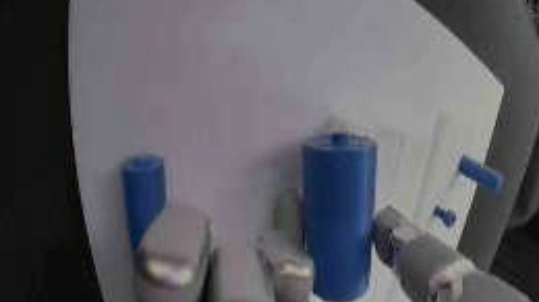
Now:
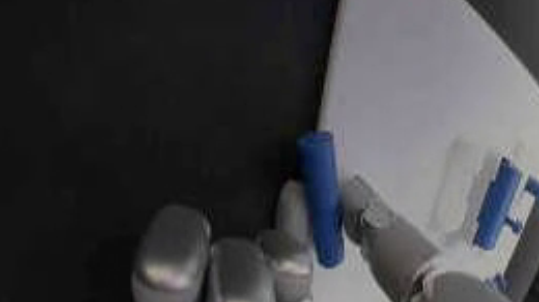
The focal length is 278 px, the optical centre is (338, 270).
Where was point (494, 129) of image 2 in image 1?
[401, 102]
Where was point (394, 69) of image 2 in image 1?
[204, 38]
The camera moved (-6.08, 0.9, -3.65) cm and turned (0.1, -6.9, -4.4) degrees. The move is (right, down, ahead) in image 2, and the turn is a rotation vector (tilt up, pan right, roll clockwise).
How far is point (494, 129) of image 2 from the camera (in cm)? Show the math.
Same point in image 1: (401, 102)
Lens distortion: too large to triangulate
Estimated depth ≈ 19.8 cm
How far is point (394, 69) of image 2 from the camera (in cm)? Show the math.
Same point in image 1: (204, 38)
Lens distortion: too large to triangulate
Estimated depth ≈ 12.2 cm
